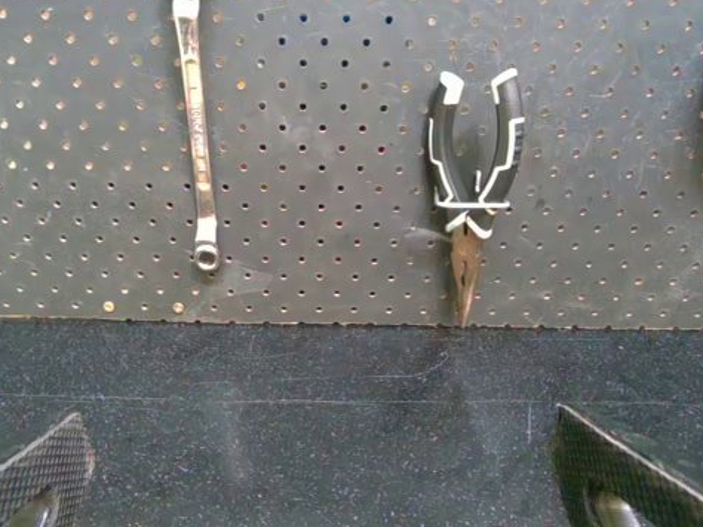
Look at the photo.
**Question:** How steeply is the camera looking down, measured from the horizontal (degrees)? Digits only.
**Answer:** 31

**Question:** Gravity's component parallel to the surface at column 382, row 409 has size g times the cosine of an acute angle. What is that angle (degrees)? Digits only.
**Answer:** 90

